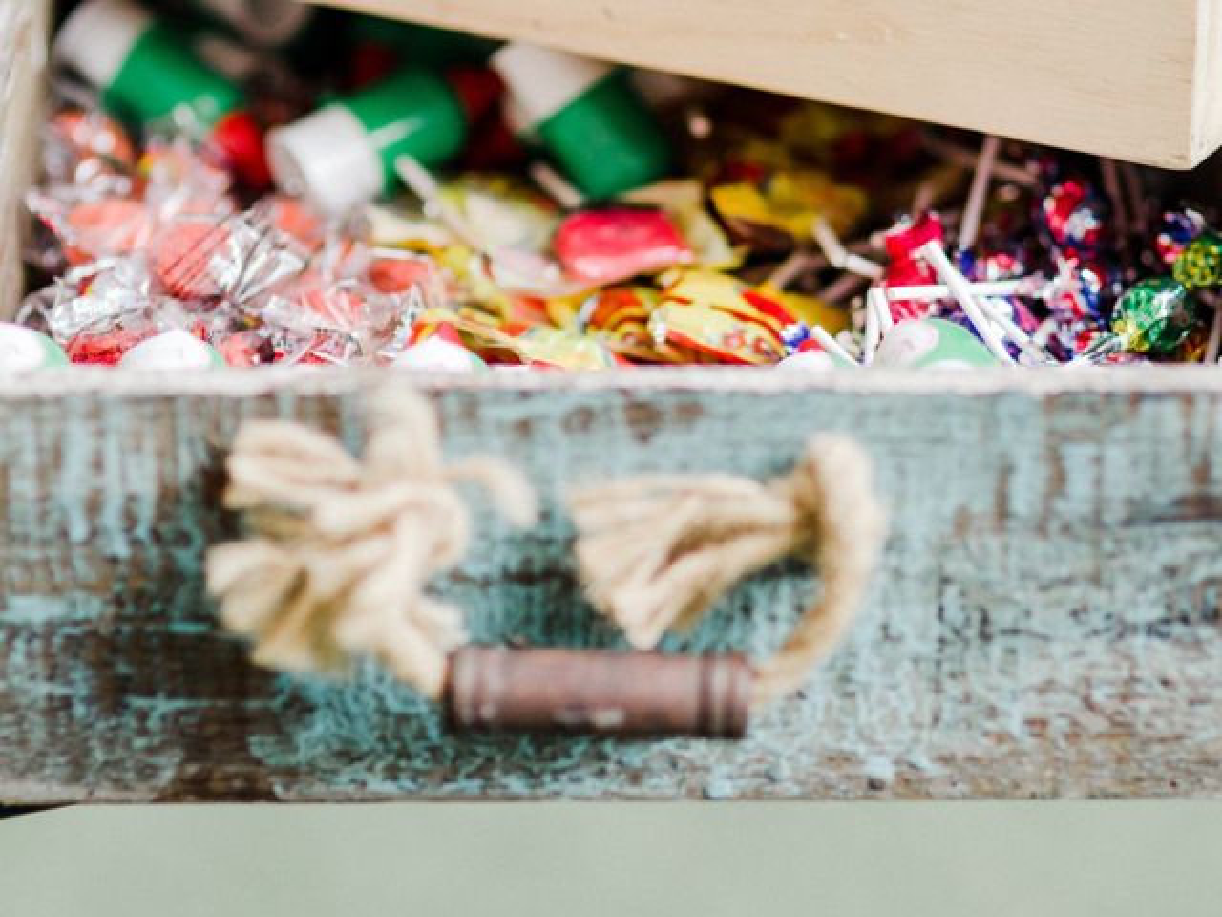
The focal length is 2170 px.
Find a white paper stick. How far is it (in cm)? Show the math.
Pixel: (946, 291)
Endpoints: (884, 293), (1030, 287)
Span in the image = sqrt((1030 - 884)^2 + (293 - 287)^2) = 146 px
Actual span: about 4.7 cm
Depth = focal length * actual span / span in the image = 2170 * 4.7 / 146 = 69.9 cm
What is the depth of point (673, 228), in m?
0.76
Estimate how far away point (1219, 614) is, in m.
0.57
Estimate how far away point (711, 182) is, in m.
0.79
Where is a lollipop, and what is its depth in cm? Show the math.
Pixel: (1148, 319)
Endpoints: (1079, 360), (1190, 297)
Span in the image = sqrt((1190 - 1079)^2 + (360 - 297)^2) = 128 px
Actual span: about 4.0 cm
Depth = focal length * actual span / span in the image = 2170 * 4.0 / 128 = 67.8 cm
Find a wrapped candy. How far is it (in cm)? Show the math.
Pixel: (619, 245)
Endpoints: (554, 245), (686, 243)
Span in the image = sqrt((686 - 554)^2 + (245 - 243)^2) = 132 px
Actual span: about 4.6 cm
Depth = focal length * actual span / span in the image = 2170 * 4.6 / 132 = 75.6 cm
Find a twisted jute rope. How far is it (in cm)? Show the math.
Pixel: (419, 530)
Endpoints: (218, 547), (877, 547)
Span in the image = 877 - 218 = 659 px
Actual span: about 16.4 cm
Depth = focal length * actual span / span in the image = 2170 * 16.4 / 659 = 54.0 cm
